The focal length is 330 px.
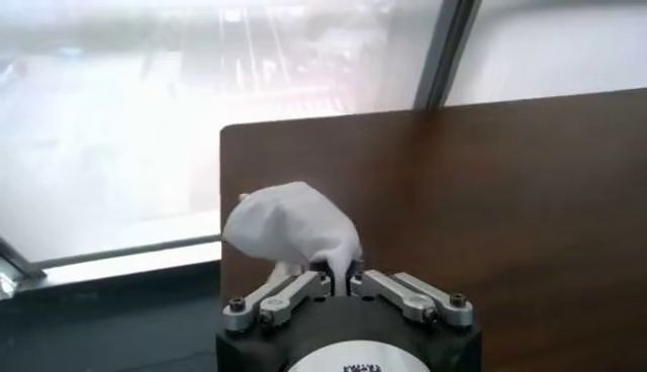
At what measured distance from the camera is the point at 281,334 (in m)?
0.15

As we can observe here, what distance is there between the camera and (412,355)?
0.14 m

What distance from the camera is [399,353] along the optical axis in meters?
0.14

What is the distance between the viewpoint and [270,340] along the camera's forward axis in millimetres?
148

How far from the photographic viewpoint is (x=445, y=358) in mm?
138

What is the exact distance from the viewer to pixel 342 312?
165mm

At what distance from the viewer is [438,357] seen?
138mm

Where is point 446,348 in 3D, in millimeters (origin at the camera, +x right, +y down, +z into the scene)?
(52, 67, 141)

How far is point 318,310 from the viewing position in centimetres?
16.7

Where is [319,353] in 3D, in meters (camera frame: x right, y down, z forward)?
(-0.002, 0.067, 0.137)

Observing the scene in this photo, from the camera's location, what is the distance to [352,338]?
0.475 ft

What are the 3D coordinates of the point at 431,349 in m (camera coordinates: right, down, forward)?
(0.046, 0.067, 0.140)
